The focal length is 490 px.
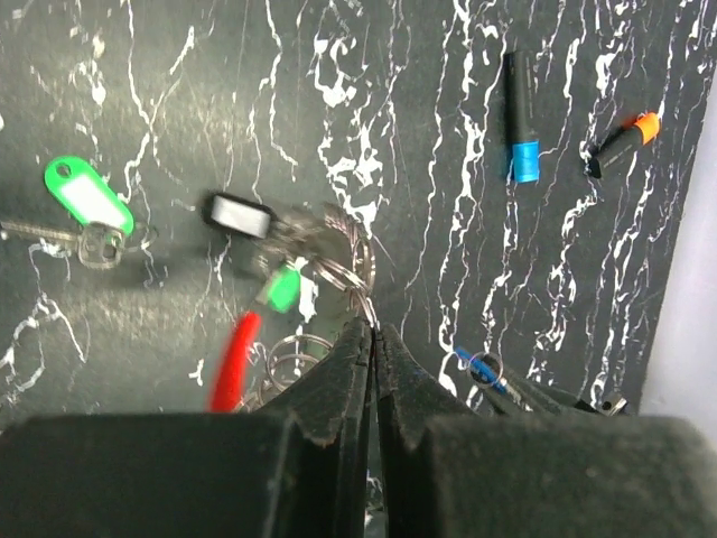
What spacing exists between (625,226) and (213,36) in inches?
18.66

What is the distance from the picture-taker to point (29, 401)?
0.835ft

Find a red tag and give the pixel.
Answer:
(232, 361)

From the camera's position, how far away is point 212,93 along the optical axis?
27.4 centimetres

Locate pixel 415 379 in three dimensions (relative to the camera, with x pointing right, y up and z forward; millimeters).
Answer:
(11, -22, 95)

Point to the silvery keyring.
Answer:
(337,260)

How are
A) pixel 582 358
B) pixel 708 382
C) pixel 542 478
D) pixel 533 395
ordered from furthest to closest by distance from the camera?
pixel 708 382, pixel 582 358, pixel 533 395, pixel 542 478

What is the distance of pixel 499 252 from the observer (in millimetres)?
428

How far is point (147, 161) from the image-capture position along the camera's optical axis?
0.863 ft

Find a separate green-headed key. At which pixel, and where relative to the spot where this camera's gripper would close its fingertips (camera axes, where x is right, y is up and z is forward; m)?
(87, 207), offset (-0.140, 0.050, 0.099)

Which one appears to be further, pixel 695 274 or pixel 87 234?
pixel 695 274

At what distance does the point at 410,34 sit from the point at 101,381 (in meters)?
0.294

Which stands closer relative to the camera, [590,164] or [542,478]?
[542,478]

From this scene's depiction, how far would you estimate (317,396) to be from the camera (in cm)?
8.8

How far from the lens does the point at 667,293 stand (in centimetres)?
62.6

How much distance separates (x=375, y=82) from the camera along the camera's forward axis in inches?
12.91

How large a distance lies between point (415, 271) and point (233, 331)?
0.146m

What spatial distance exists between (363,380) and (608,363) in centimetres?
56.9

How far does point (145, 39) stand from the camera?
25.2 cm

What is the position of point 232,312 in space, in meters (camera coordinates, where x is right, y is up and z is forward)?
(-0.078, -0.027, 0.304)

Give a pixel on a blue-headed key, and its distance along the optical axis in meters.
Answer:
(483, 367), 0.250 meters
